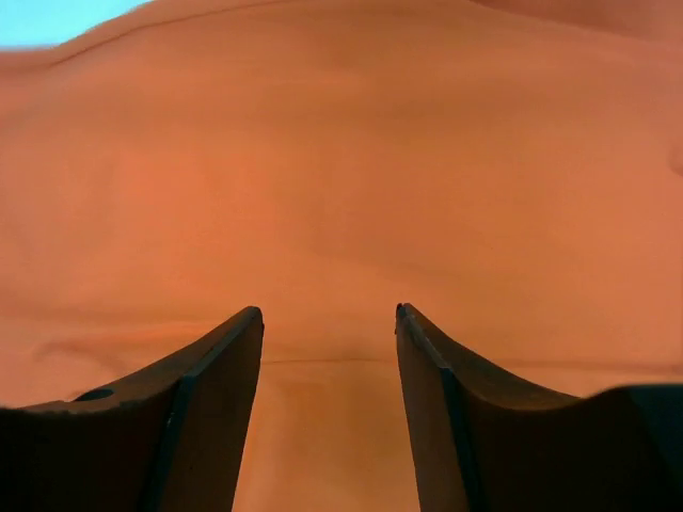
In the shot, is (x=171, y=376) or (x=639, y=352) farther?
(x=639, y=352)

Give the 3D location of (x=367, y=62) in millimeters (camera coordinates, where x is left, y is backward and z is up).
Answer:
(-14, -251, 118)

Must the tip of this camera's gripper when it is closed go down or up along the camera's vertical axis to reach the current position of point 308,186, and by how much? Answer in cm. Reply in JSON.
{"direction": "up", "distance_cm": 6.4}

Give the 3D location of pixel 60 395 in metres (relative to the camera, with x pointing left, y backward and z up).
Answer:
(0.222, -0.326, -0.107)

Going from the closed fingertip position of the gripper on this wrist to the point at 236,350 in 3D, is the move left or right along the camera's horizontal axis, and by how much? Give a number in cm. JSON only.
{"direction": "left", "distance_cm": 2.4}

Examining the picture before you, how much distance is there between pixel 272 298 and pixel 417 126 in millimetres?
138

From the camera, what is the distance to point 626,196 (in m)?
0.214

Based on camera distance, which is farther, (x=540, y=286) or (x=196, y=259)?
(x=196, y=259)

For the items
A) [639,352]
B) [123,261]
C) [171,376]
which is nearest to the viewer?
[171,376]

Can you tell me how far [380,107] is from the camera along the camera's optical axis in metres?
0.248

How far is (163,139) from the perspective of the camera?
0.296m

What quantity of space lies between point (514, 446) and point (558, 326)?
20.0cm

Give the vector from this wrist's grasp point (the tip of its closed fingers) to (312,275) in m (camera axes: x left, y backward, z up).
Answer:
(0.014, -0.114, 0.009)

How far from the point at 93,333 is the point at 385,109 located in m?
0.271

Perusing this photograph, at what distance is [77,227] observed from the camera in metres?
0.325

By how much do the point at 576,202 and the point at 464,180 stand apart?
59 mm

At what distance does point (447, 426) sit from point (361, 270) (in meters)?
0.177

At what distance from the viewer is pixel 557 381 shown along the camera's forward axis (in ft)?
0.740

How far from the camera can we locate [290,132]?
0.265m

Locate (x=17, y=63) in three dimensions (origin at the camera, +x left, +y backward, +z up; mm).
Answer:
(270, -346, 162)

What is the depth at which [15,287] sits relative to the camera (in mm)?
347

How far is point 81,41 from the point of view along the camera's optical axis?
321 millimetres

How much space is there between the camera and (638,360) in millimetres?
214

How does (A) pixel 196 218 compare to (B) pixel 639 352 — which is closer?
(B) pixel 639 352

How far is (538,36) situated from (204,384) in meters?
0.240

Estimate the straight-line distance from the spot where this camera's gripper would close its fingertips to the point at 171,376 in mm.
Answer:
71

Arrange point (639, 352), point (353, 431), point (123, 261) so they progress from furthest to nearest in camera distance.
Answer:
point (123, 261) > point (353, 431) > point (639, 352)
